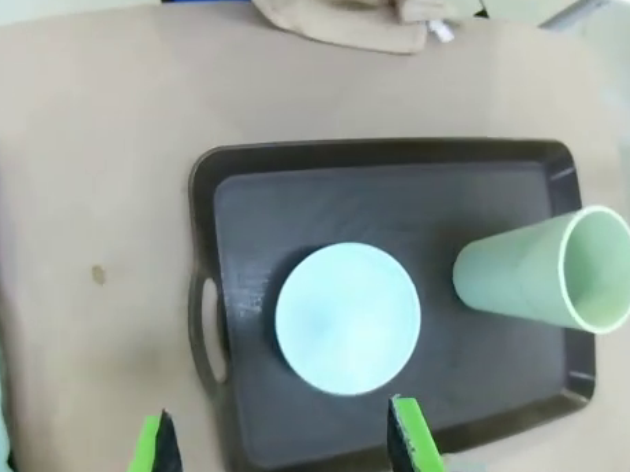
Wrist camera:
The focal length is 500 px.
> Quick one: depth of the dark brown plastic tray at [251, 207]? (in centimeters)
~41.0 cm
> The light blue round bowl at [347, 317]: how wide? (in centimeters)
~11.5 cm
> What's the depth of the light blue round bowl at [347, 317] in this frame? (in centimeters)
~37.5 cm
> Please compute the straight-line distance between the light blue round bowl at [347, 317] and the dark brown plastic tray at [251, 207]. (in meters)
~0.123 m
